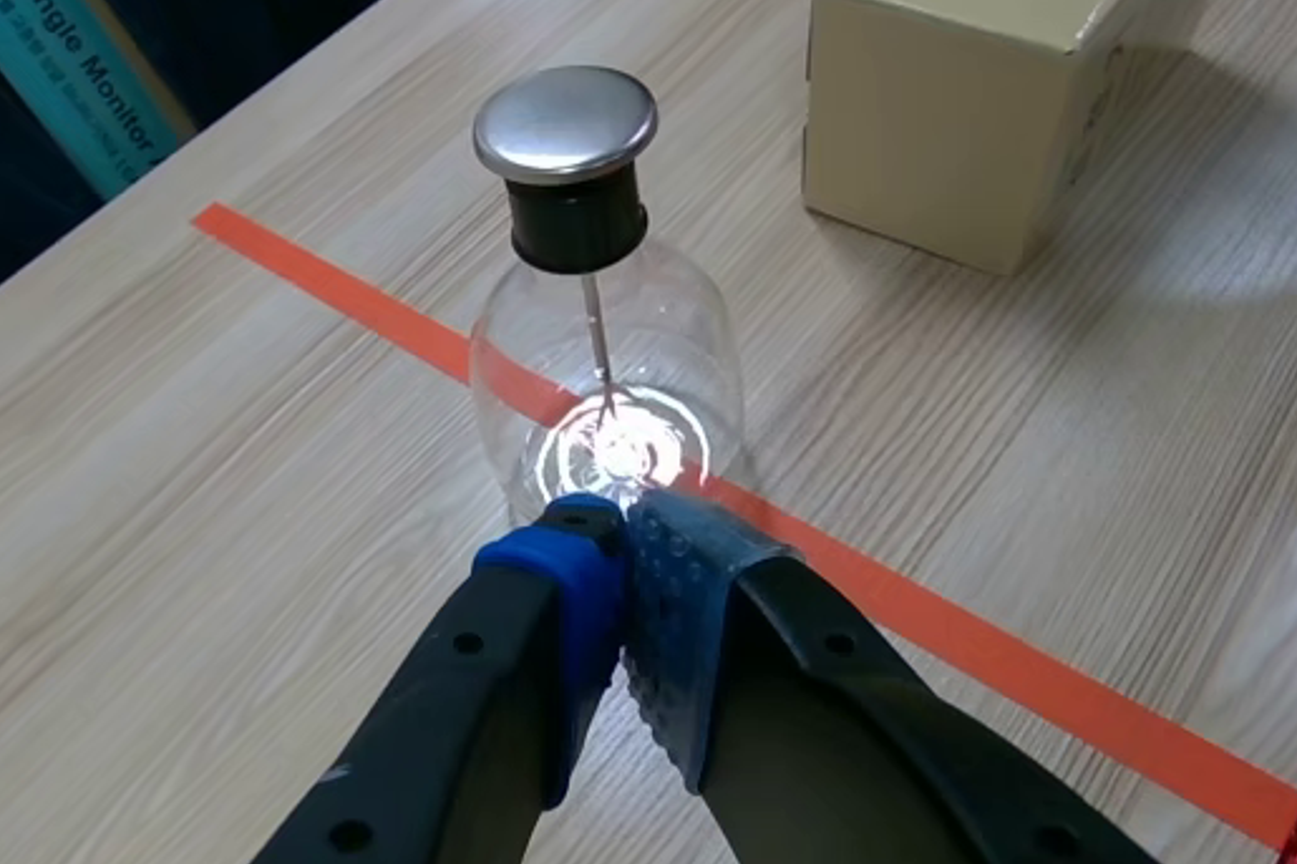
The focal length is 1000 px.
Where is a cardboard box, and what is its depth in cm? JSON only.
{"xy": [983, 36], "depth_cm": 33.1}
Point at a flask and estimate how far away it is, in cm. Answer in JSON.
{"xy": [603, 348], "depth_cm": 29.7}
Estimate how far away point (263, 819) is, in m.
0.329
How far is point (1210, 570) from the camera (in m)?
0.316
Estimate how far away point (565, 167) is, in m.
0.248
